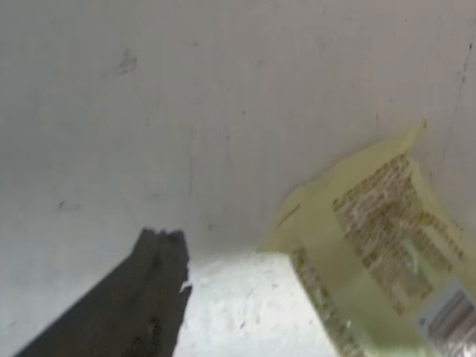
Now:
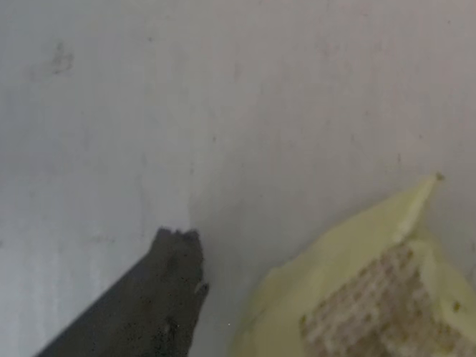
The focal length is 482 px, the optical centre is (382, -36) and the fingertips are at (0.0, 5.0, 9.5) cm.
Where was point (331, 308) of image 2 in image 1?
[356, 193]
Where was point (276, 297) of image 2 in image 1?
[308, 196]
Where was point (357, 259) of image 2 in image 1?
[373, 165]
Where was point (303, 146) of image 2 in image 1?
[309, 112]
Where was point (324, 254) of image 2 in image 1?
[341, 170]
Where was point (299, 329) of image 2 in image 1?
[333, 207]
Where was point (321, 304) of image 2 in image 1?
[348, 191]
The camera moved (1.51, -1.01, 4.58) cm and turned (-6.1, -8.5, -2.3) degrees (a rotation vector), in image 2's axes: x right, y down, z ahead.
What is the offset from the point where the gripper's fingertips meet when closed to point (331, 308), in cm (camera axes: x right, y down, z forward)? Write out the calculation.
In image 1: (356, 193)
Lens distortion: small
With the camera's turn undone = (356, 193) rotated by (6.1, 8.5, 2.3) degrees = (419, 133)
Shift in y = 133 - 308 = -175 px
Pixels from centre = 133 - (-36) = 169 px
Depth = (focal length * move down - pixels from centre * move ahead) / shift = (482 * (-1.01) - 169 * 4.58) / (-175) = (-486.82 - 774.02) / (-175) = -1260.84 / (-175) = 7.2 cm
Right of the camera: about -0.8 cm
Down from the camera: about 4.8 cm
From the fingertips = (right, down, depth) - fingertips = (-0.8, 4.8, 7.2) - (0.0, 5.0, 9.5) = (-0.8, -0.2, -2.3) cm
Between the fingers? maybe
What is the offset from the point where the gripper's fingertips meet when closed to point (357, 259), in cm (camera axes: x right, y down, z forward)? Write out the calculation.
In image 1: (373, 165)
Lens distortion: small
With the camera's turn undone = (373, 165) rotated by (6.1, 8.5, 2.3) degrees = (437, 109)
Shift in y = 109 - 259 = -150 px
Pixels from centre = 109 - (-36) = 145 px
Depth = (focal length * move down - pixels from centre * move ahead) / shift = (482 * (-1.01) - 145 * 4.58) / (-150) = (-486.82 - 664.1) / (-150) = -1150.92 / (-150) = 7.7 cm
Right of the camera: about -0.4 cm
Down from the camera: about 4.4 cm
From the fingertips = (right, down, depth) - fingertips = (-0.4, 4.4, 7.7) - (0.0, 5.0, 9.5) = (-0.4, -0.6, -1.8) cm
Between the fingers? maybe
